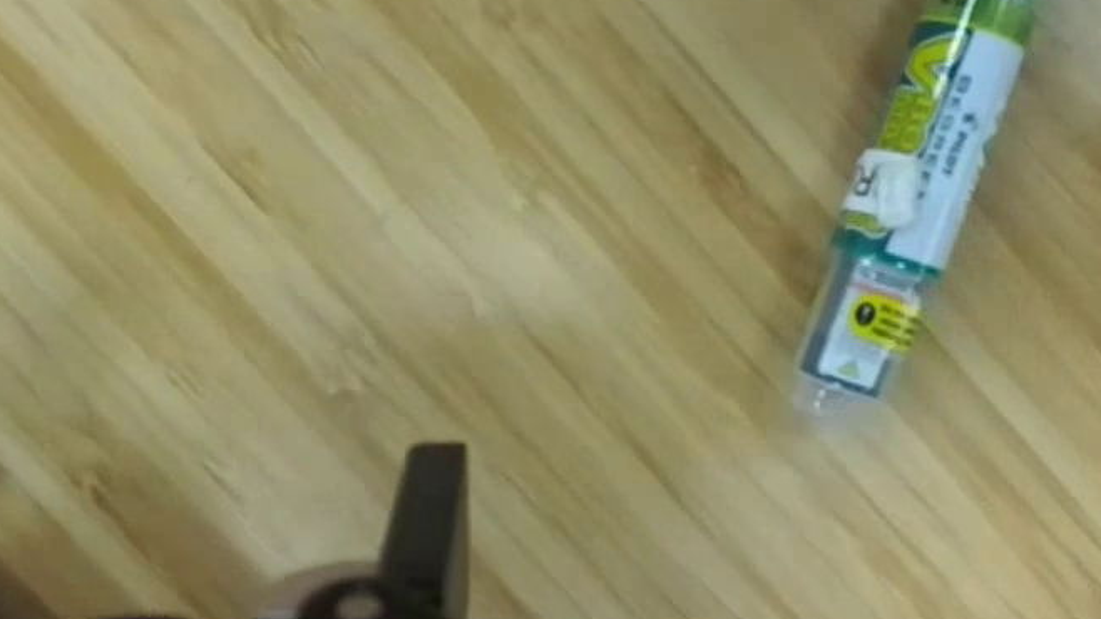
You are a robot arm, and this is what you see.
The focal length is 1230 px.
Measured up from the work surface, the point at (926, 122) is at 21mm.
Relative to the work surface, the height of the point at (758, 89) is 0mm.
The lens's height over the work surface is 250mm.
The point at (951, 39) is 20mm above the work surface.
